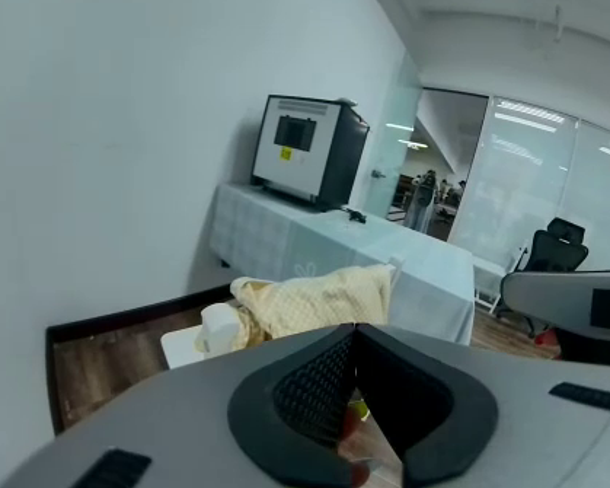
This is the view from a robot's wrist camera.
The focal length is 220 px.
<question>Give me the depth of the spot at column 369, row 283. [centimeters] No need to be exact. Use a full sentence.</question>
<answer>The distance from the camera to the spot at column 369, row 283 is 31cm.</answer>
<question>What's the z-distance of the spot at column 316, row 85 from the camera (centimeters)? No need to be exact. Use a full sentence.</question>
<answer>From where the picture was taken, the spot at column 316, row 85 is about 123cm away.</answer>
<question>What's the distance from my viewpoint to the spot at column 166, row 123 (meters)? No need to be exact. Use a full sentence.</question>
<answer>Along the camera's viewing axis, the spot at column 166, row 123 is 0.83m out.</answer>
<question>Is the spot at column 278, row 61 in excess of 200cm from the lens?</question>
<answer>no</answer>
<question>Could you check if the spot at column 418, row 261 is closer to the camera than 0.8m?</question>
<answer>yes</answer>
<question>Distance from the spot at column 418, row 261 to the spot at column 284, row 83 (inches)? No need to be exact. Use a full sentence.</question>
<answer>Taking depth into account, the spot at column 284, row 83 and the spot at column 418, row 261 are 47in apart.</answer>
